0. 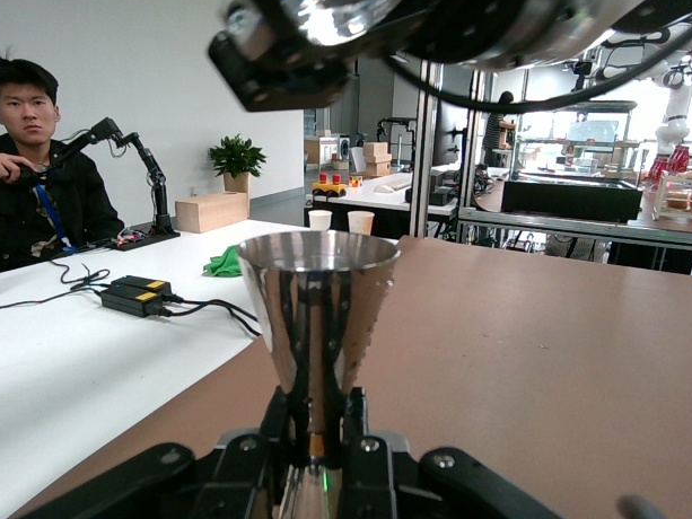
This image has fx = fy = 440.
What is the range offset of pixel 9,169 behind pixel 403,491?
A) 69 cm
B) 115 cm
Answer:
B
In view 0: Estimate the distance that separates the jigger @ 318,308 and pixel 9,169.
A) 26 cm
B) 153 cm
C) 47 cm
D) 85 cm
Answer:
B
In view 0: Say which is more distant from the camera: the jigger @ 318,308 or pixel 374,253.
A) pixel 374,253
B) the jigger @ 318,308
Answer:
A
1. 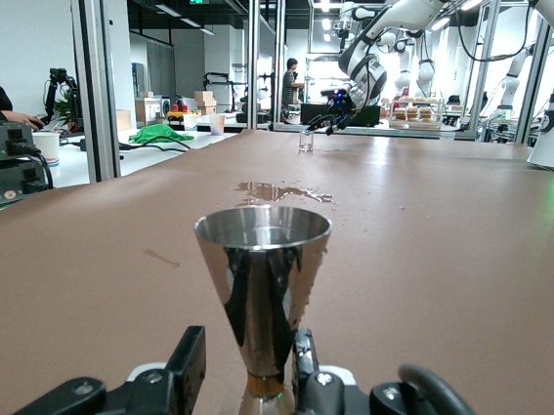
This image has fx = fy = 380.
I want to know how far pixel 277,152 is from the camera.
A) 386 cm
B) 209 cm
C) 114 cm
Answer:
C
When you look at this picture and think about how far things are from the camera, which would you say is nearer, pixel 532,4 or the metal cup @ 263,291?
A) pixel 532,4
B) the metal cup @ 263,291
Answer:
B
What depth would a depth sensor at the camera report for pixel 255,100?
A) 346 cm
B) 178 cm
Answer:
B
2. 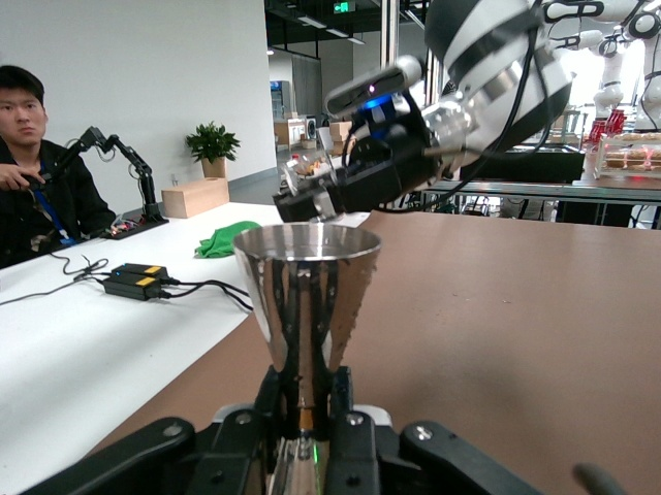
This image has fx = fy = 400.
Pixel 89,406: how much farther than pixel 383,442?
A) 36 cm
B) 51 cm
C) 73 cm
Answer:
A
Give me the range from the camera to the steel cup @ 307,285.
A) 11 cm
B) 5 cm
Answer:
A
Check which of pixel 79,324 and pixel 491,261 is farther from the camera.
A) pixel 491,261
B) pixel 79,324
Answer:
A
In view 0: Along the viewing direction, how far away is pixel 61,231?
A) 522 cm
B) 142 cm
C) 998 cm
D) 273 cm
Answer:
B
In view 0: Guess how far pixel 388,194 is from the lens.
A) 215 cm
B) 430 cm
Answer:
A
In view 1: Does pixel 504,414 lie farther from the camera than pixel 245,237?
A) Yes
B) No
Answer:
A
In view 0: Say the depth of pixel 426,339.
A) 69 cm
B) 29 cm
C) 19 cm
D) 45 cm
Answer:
A
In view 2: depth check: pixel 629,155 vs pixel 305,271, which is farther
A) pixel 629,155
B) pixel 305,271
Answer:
A
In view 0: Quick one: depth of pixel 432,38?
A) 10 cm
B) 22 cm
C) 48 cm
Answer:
B
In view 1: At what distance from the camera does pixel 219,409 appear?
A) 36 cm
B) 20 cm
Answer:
B
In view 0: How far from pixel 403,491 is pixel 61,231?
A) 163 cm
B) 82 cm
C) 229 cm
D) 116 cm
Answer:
A
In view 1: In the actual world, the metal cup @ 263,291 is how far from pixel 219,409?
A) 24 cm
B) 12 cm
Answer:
B
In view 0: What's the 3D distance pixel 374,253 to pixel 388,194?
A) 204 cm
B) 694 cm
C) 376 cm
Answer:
A
